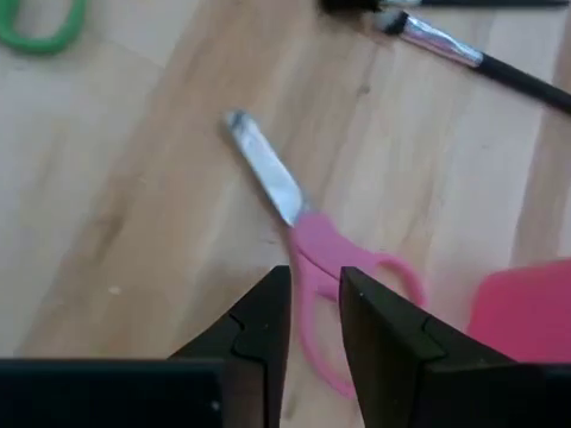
Q1. Looking at this wrist-camera photo, should the end effector go up or down to be pointed right at the thin dark-handled brush at x=396, y=23?
A1. up

Q2. From the jaws, how far left or right is the thin dark-handled brush at x=396, y=23?
A2. 4 cm to the right

Q3. Estimate the distance between the camera and the thin dark-handled brush at x=396, y=23.
A3. 18 cm

Q4. How far does the TCP still need to travel forward to reach the level of the pink scissors at x=322, y=251?
A4. 4 cm

